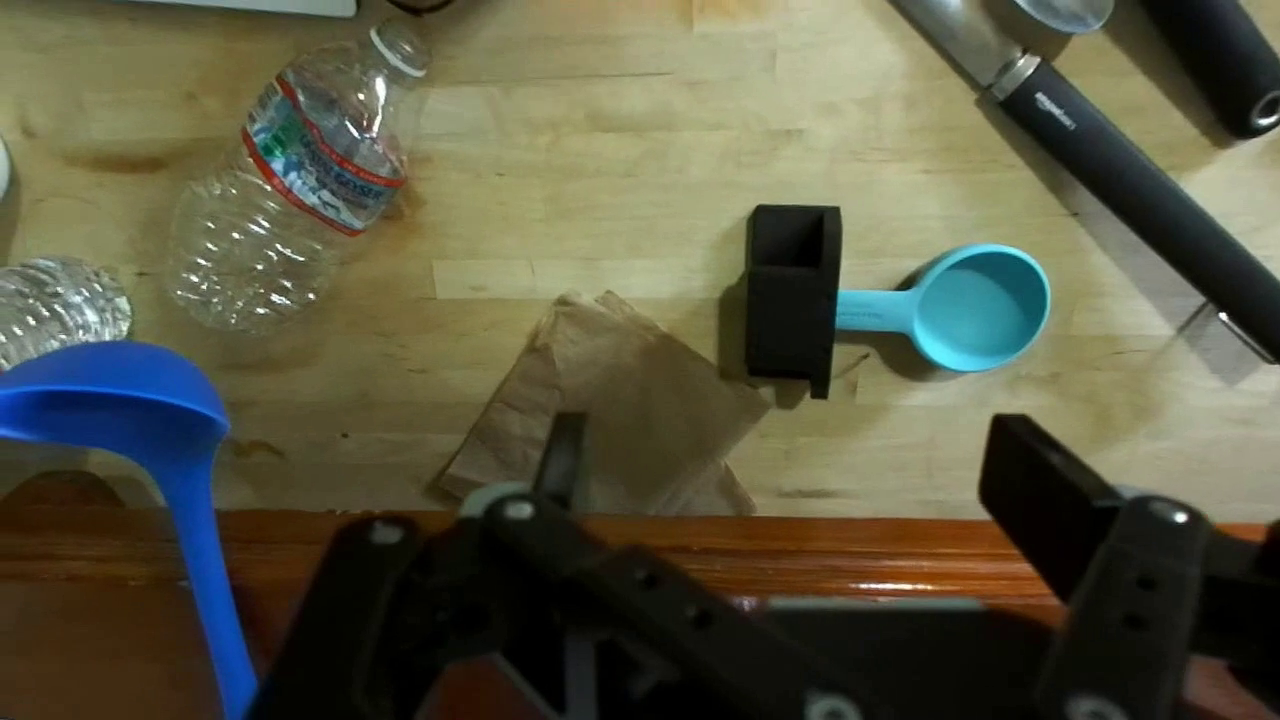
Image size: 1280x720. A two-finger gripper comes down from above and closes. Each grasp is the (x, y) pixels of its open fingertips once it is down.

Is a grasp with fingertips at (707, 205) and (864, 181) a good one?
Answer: No

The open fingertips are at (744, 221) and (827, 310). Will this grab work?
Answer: No

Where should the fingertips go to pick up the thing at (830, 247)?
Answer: [[725, 297], [846, 297]]

